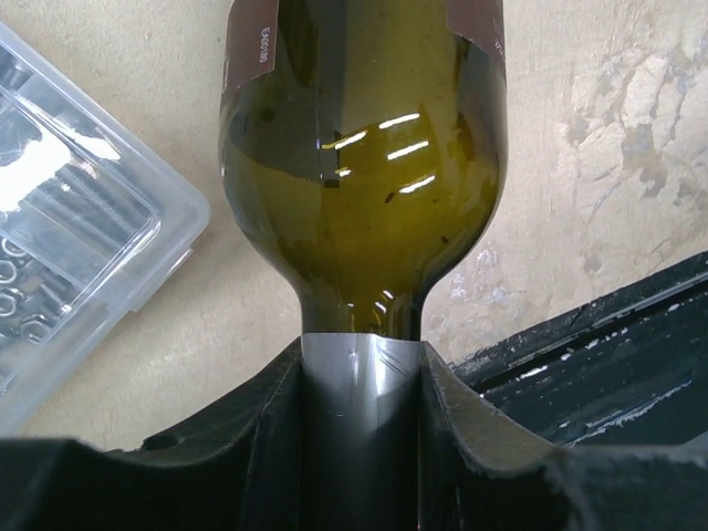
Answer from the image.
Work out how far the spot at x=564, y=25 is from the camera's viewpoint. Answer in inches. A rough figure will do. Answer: About 9 in.
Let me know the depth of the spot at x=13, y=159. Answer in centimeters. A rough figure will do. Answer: I'd estimate 18 cm.
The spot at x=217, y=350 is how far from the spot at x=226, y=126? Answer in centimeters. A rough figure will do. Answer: Looks like 15 cm.
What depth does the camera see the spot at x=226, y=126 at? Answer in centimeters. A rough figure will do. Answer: The camera is 10 cm from the spot at x=226, y=126.
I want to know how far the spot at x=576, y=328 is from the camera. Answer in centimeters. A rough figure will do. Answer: Looks like 29 cm.
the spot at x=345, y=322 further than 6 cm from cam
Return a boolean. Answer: True
